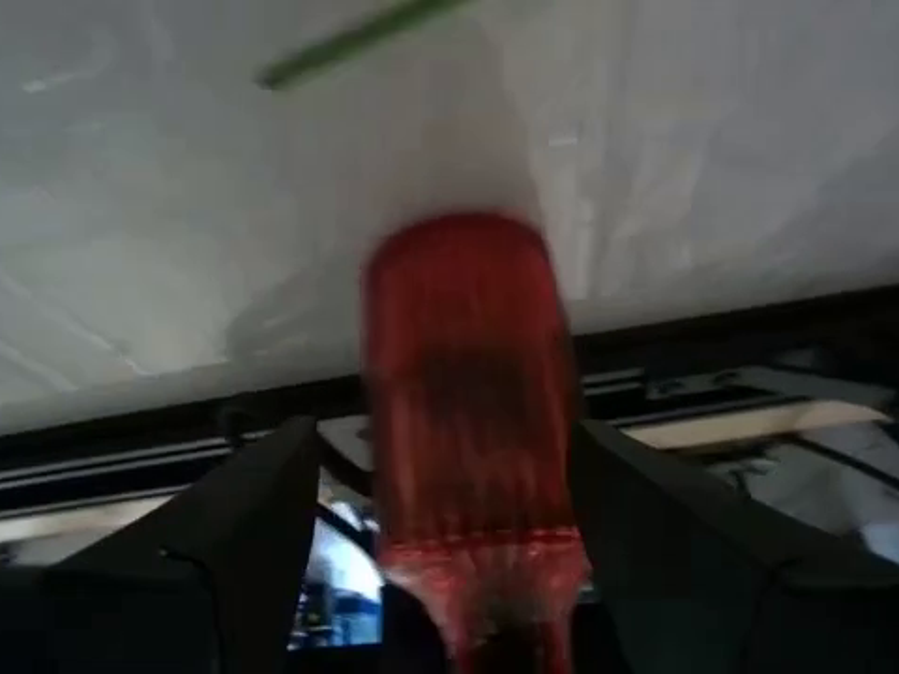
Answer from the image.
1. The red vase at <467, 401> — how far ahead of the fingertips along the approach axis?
Approx. 37 millimetres.
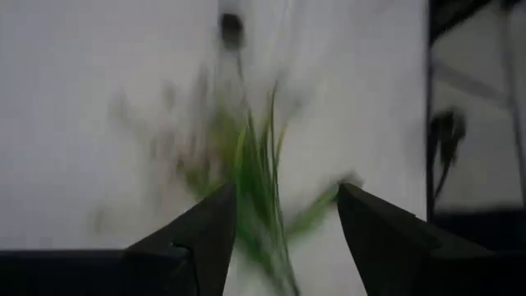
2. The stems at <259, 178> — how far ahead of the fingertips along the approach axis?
Approx. 203 millimetres.
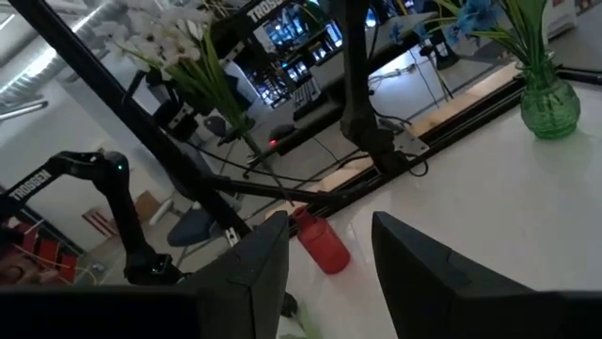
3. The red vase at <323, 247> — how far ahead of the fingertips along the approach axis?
Approx. 337 millimetres.
